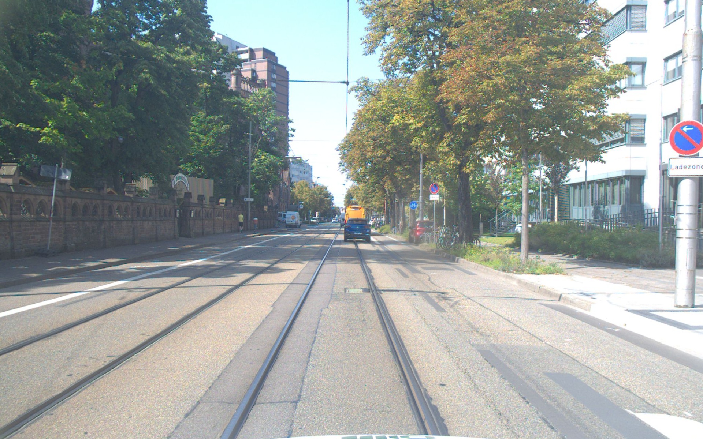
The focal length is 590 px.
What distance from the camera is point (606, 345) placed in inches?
307

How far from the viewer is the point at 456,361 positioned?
6.53 meters

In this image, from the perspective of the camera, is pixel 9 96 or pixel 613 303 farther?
pixel 9 96

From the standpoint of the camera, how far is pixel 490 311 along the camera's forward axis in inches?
412

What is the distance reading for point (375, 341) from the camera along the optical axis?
24.4ft

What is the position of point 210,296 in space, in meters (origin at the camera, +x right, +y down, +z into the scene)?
(-2.86, 1.51, 11.56)

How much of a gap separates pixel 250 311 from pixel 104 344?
290 centimetres

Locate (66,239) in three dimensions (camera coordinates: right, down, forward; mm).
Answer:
(-10765, 830, 21894)

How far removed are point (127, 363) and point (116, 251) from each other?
20339 mm

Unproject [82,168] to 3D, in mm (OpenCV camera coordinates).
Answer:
(-17069, -2843, 36747)

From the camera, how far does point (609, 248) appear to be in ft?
72.8

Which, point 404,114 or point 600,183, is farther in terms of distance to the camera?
point 600,183

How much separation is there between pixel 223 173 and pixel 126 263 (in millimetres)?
39476

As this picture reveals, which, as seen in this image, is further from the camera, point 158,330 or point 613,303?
point 613,303

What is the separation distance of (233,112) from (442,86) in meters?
41.1

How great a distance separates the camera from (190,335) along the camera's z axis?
25.5ft

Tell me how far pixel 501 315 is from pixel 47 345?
6.85m

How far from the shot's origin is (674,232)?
24.1m

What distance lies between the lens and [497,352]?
7.01 m

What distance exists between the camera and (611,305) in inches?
424

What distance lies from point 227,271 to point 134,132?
19.4 metres

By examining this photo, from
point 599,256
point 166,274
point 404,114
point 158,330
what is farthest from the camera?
point 404,114

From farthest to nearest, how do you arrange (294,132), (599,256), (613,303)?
(294,132), (599,256), (613,303)
